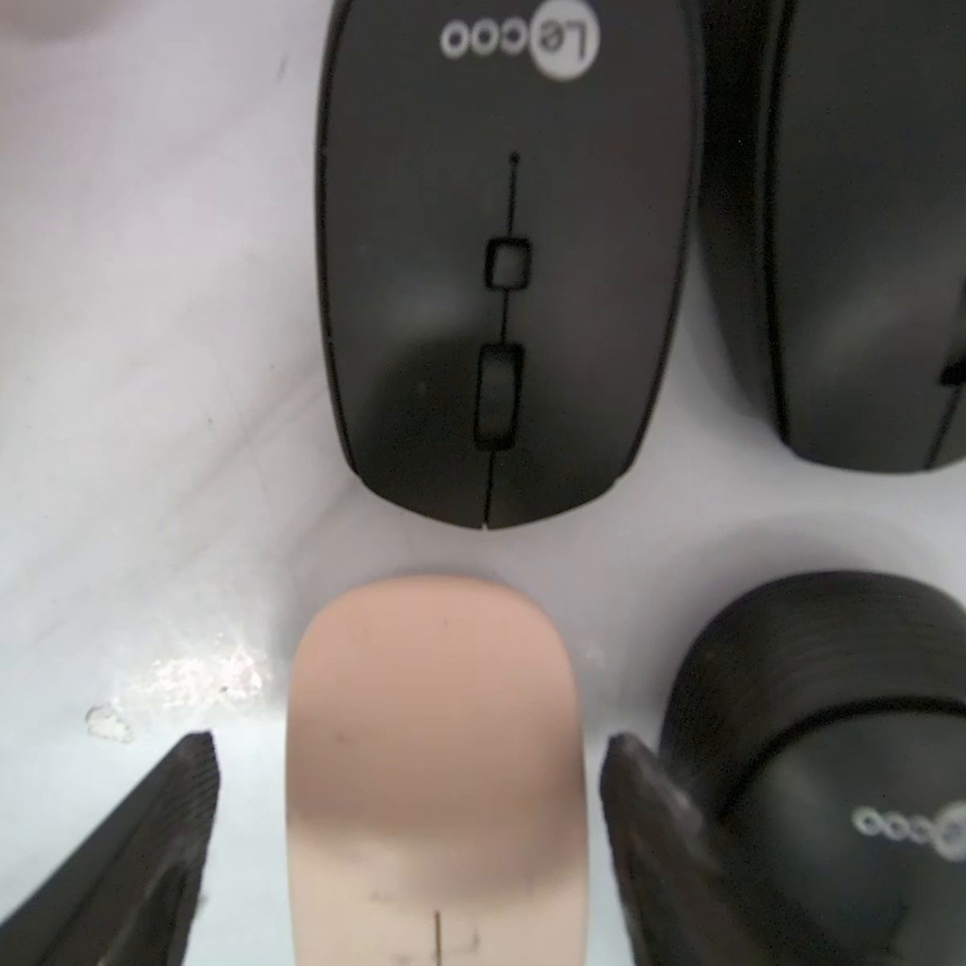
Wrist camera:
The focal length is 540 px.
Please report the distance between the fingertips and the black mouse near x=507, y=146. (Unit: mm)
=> roughly 95 millimeters
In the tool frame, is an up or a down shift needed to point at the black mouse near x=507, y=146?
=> up
